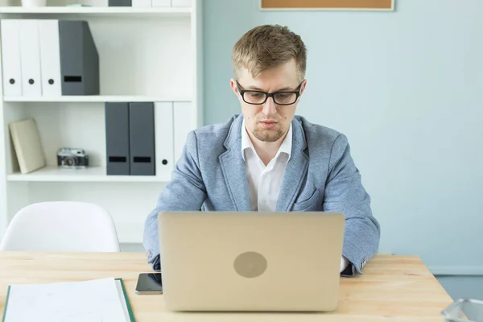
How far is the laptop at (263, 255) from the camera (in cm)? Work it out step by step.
Edges: (161, 261), (340, 261)
Physical size ≈ 34.9 cm
Apparent size = 340 - 161 = 179 px
Focal length ≈ 590 px
Depth = focal length * physical size / apparent size = 590 * 34.9 / 179 = 115.0 cm
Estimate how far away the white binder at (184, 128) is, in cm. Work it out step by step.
Edges: (175, 102), (176, 162)
Physical size ≈ 27.2 cm
Apparent size = sqrt((176 - 175)^2 + (162 - 102)^2) = 60 px
Depth = focal length * physical size / apparent size = 590 * 27.2 / 60 = 267.5 cm
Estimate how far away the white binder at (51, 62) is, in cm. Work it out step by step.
Edges: (48, 19), (52, 96)
Physical size ≈ 34.4 cm
Apparent size = sqrt((52 - 48)^2 + (96 - 19)^2) = 77 px
Depth = focal length * physical size / apparent size = 590 * 34.4 / 77 = 263.6 cm
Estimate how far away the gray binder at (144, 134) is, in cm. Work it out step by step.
Edges: (141, 102), (142, 175)
Physical size ≈ 32.9 cm
Apparent size = sqrt((142 - 141)^2 + (175 - 102)^2) = 73 px
Depth = focal length * physical size / apparent size = 590 * 32.9 / 73 = 265.9 cm
